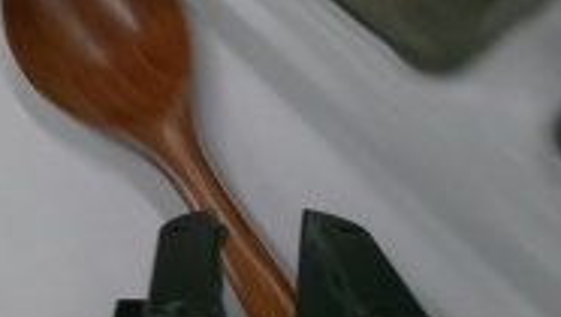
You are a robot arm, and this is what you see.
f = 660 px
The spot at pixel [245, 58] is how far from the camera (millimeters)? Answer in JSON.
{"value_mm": 170}
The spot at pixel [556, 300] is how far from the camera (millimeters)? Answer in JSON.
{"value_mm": 142}
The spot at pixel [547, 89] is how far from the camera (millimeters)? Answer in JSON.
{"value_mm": 168}
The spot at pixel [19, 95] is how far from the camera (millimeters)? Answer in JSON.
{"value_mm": 163}
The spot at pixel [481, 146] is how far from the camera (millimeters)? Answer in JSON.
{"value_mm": 159}
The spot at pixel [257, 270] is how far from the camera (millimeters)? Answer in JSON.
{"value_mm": 125}
